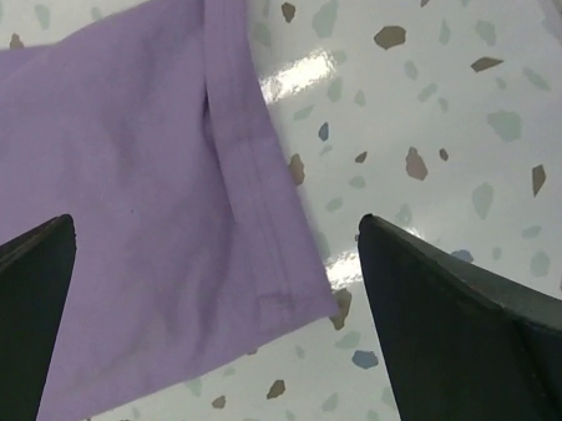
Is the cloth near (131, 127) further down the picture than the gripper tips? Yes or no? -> No.
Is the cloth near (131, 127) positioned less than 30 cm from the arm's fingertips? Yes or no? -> Yes.
